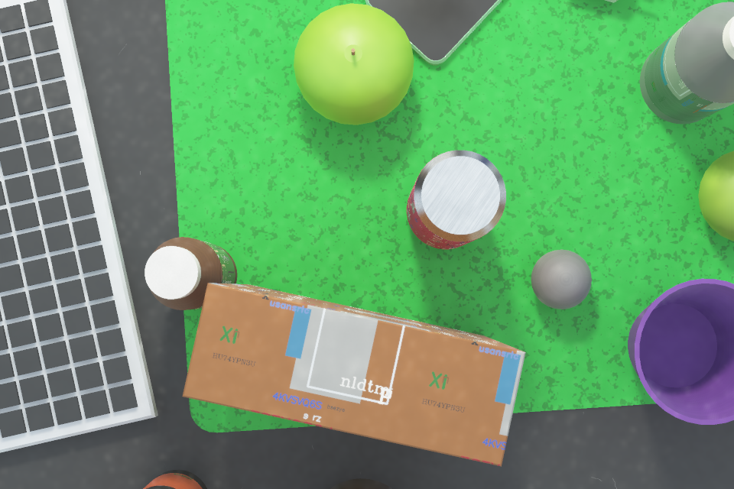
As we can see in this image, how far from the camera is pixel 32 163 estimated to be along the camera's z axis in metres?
0.794

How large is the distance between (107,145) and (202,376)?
0.897ft

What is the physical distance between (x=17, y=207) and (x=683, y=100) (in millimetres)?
441

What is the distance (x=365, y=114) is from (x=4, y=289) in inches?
10.54

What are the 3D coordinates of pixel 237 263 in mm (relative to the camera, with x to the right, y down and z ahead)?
(-88, 13, 808)

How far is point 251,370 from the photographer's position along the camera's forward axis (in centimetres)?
59.4

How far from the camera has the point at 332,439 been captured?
0.804m

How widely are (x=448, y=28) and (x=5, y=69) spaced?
30.1 cm

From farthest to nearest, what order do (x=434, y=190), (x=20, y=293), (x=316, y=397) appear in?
(x=20, y=293) → (x=434, y=190) → (x=316, y=397)

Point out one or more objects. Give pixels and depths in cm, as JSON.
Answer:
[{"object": "bottle", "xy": [187, 271], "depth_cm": 66.7}, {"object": "box", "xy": [355, 371], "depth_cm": 59.4}]

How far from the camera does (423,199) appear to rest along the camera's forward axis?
2.215 ft

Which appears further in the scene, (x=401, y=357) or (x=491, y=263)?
(x=491, y=263)

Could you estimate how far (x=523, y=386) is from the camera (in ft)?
2.640

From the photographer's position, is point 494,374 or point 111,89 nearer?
point 494,374

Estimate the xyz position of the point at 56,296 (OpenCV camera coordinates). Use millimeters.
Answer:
(-208, 35, 794)

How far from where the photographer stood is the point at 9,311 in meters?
0.790

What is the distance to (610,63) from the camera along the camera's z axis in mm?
813

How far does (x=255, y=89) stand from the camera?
2.665 feet
